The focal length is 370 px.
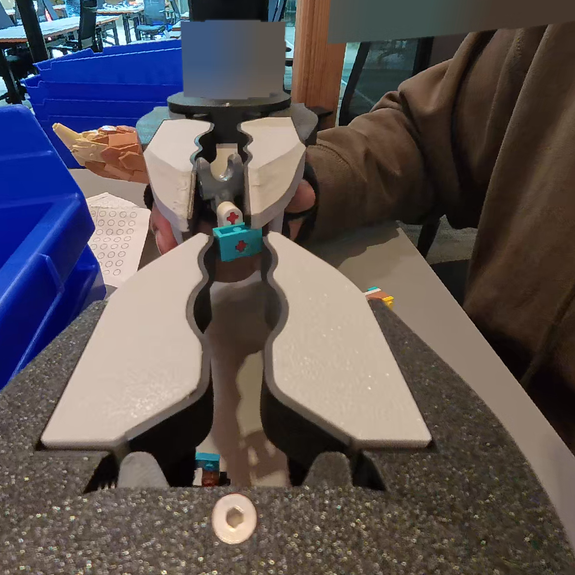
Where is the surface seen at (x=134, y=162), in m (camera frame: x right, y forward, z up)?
(-0.142, 0.317, 0.116)

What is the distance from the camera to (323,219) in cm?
35.4

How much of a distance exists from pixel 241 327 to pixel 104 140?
206 millimetres

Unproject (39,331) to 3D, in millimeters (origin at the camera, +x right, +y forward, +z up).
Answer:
(-110, 150, -19)

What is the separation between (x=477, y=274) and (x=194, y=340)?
32.6 cm

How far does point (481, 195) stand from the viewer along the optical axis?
371 mm

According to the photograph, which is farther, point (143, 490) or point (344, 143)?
point (344, 143)

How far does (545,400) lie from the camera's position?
0.276 meters

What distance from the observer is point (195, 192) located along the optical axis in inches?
5.10

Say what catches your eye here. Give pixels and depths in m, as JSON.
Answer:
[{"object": "tan-brown model", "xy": [102, 149], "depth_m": 0.302}, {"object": "grey table", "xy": [418, 278], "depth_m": 0.336}, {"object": "printed sheet", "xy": [117, 240], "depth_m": 0.290}, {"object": "white pin", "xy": [230, 214], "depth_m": 0.129}, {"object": "small teal brick", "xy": [239, 245], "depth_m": 0.131}]

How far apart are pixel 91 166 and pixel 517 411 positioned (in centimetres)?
36.7

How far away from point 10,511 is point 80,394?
0.067 ft

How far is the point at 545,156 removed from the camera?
10.75 inches

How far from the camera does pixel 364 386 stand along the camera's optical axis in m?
0.077

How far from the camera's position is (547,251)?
0.893 ft

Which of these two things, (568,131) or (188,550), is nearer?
(188,550)

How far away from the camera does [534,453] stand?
224mm
